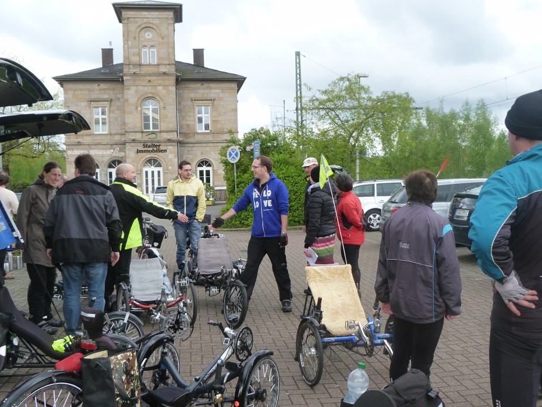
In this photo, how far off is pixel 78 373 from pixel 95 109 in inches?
1975

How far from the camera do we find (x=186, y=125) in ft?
165

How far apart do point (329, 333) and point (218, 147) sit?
45.5 m

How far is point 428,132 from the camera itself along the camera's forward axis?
143 ft

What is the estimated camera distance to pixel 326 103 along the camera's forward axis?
28279mm

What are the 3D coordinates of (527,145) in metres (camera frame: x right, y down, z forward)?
(1.28, -0.29, 2.77)

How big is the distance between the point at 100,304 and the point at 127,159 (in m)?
45.7

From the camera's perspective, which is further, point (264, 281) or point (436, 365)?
point (264, 281)

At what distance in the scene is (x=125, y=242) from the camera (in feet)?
22.7

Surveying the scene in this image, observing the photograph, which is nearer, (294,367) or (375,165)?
(294,367)

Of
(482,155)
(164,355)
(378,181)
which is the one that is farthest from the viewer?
(482,155)

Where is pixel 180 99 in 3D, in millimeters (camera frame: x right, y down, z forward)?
(-8179, -9323, 50247)

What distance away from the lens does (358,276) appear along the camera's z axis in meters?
7.42

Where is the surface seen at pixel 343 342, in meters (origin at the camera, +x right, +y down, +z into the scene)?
(0.65, 1.25, 4.95)

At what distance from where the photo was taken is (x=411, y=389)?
2.37 metres

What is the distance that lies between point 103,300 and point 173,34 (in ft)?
152

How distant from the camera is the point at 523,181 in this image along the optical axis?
8.56 feet

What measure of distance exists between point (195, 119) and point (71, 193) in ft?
150

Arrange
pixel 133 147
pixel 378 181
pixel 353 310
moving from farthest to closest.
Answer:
1. pixel 133 147
2. pixel 378 181
3. pixel 353 310

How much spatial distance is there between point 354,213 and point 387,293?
3244mm

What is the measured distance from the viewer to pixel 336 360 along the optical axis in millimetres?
5630

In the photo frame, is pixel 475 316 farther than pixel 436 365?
Yes

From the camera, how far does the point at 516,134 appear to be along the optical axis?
278 cm
